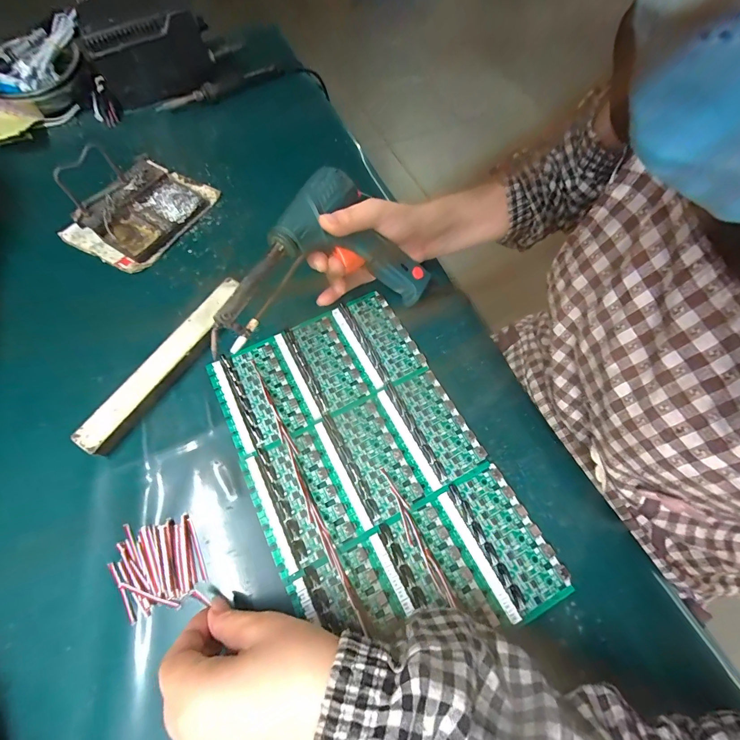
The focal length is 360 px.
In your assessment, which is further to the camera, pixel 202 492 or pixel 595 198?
pixel 595 198

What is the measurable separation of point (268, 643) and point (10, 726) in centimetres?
21.3

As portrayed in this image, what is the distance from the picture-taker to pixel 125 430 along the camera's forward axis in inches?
12.45

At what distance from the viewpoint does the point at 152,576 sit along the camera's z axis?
0.266 meters

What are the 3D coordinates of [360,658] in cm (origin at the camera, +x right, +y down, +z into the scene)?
(-0.5, 14.7, 18.3)

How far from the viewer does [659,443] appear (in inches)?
8.20

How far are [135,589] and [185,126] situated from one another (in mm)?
568

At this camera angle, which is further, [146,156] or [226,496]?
[146,156]

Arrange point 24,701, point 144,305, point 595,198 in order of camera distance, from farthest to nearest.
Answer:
point 144,305, point 595,198, point 24,701

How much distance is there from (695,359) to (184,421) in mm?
371

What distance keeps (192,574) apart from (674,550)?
388mm

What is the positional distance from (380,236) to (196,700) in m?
0.337

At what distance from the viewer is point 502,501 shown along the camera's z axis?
0.951ft

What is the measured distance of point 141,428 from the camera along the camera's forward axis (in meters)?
0.319

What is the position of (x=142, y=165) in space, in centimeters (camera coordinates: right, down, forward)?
(-27.7, -24.9, 43.6)

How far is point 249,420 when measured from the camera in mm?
319

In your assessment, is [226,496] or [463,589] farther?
[226,496]

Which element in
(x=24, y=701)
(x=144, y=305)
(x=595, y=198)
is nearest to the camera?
(x=24, y=701)

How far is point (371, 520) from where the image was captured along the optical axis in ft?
0.927

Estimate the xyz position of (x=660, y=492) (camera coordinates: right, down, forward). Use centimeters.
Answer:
(19.0, 8.0, 23.4)

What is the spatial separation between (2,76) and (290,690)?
2.379ft

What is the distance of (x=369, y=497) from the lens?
0.291 m

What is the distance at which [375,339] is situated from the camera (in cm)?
35.6
